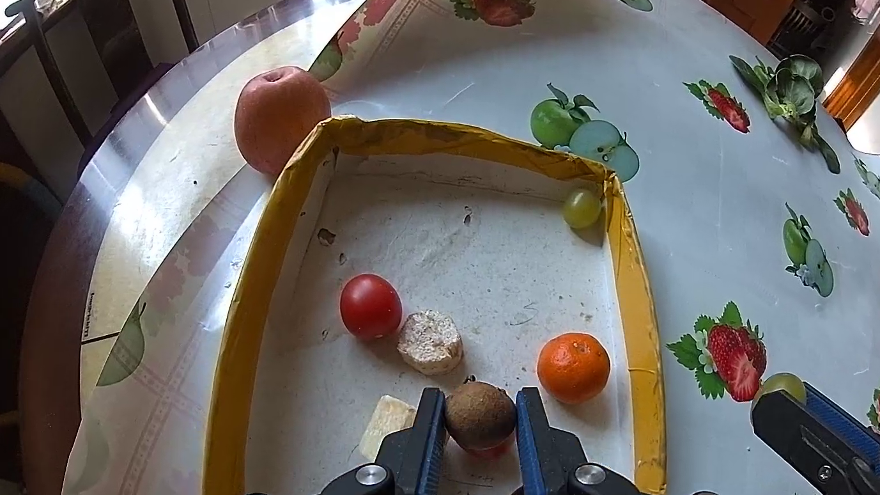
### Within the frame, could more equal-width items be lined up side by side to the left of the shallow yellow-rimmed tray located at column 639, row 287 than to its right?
yes

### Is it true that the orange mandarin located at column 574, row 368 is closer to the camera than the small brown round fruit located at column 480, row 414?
no

